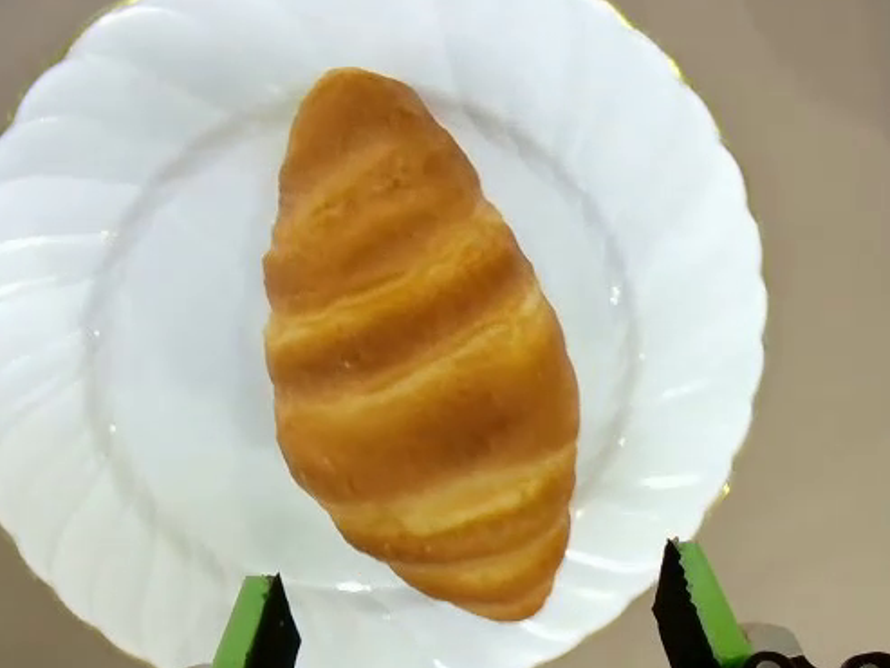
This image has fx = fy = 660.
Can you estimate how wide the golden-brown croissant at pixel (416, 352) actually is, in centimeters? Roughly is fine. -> The golden-brown croissant at pixel (416, 352): about 6 centimeters.
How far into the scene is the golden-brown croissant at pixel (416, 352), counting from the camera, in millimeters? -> Maybe 126 millimeters.
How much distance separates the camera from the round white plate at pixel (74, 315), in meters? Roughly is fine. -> Estimated at 0.14 meters.
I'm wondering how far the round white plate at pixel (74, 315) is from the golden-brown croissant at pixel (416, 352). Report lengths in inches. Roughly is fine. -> 3 inches or so.
